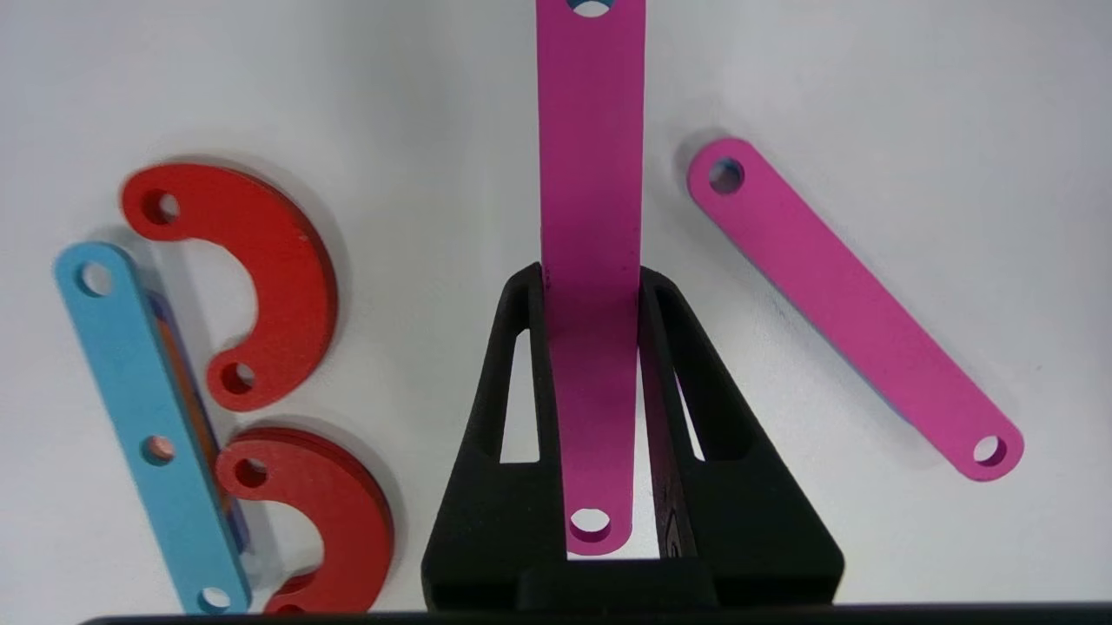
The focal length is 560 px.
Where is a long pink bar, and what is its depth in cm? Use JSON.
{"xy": [762, 215], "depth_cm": 14.7}
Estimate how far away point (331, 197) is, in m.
0.156
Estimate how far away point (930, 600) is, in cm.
18.2
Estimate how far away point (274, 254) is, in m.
0.151
